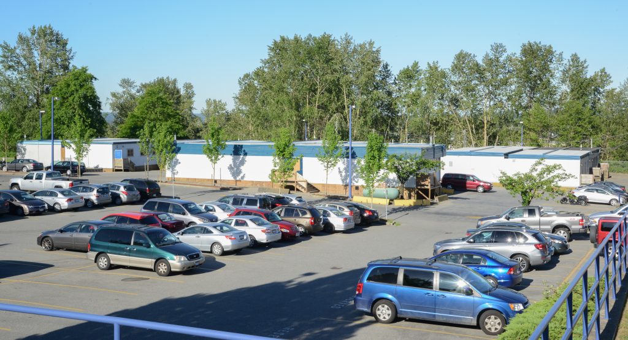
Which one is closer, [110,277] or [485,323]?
[485,323]

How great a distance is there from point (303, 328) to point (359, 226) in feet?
67.1

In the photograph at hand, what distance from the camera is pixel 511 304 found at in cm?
1323

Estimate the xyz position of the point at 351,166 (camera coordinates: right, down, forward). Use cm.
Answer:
(310, -33, 4703)

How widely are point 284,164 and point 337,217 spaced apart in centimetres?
1560

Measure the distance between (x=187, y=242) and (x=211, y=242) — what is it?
121 centimetres

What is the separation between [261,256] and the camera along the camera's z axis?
23859mm

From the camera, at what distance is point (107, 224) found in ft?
75.6

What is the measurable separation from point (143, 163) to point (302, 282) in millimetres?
52073

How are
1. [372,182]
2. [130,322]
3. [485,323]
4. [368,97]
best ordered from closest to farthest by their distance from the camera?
1. [130,322]
2. [485,323]
3. [372,182]
4. [368,97]

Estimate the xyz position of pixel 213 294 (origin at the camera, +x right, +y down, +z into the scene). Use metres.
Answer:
(-3.01, 3.70, 17.05)

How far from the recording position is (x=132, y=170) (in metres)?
65.1

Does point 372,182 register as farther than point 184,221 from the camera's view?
Yes

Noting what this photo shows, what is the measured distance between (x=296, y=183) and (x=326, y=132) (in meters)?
5.30

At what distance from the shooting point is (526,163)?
55.7m

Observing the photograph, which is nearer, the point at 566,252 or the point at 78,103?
the point at 566,252

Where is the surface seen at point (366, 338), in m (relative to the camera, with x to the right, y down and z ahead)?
(1.20, 3.85, 13.05)

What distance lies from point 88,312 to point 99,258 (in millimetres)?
6073

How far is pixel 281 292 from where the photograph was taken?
17.4m

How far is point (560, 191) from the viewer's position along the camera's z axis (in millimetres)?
35781

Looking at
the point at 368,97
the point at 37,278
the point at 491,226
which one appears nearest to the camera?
the point at 37,278

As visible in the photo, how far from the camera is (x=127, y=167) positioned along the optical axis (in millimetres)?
64625

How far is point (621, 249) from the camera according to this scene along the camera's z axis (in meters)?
11.6
